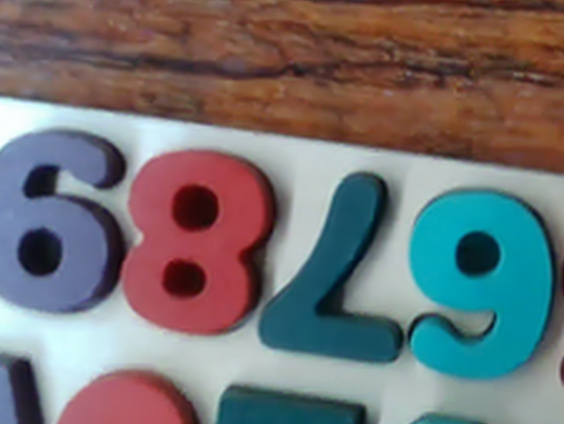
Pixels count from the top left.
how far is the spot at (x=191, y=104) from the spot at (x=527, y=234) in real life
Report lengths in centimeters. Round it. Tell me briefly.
~10 centimetres
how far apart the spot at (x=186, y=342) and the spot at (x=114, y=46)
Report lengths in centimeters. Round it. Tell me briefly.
Straight line: 8 centimetres.
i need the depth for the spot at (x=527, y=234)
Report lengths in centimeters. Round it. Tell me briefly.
Maybe 27 centimetres.
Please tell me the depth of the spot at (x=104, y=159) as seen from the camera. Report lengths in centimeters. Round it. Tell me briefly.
Approximately 30 centimetres.
